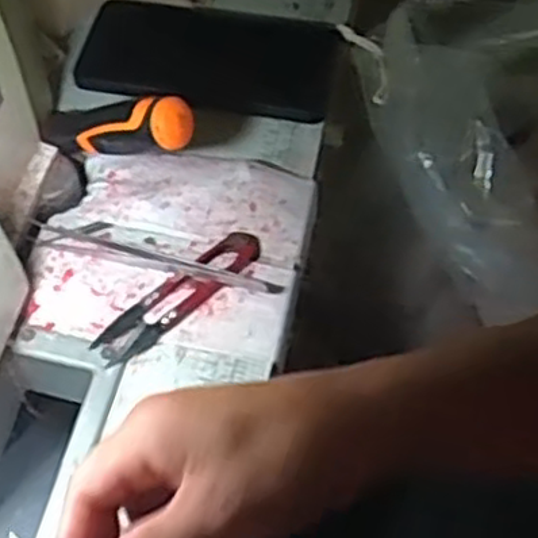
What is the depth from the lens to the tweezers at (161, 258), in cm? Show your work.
Edges: (38, 227), (282, 284)
True size parallel to the image plane ≈ 13.8 cm
Apparent size = sqrt((282 - 38)^2 + (284 - 227)^2) = 251 px
Focal length ≈ 870 px
Distance = focal length * true size / apparent size = 870 * 13.8 / 251 = 47.8 cm
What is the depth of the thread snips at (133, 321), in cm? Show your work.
Edges: (103, 357), (254, 236)
True size parallel to the image plane ≈ 10.4 cm
Apparent size = sqrt((254 - 103)^2 + (357 - 236)^2) = 193 px
Distance = focal length * true size / apparent size = 870 * 10.4 / 193 = 46.9 cm
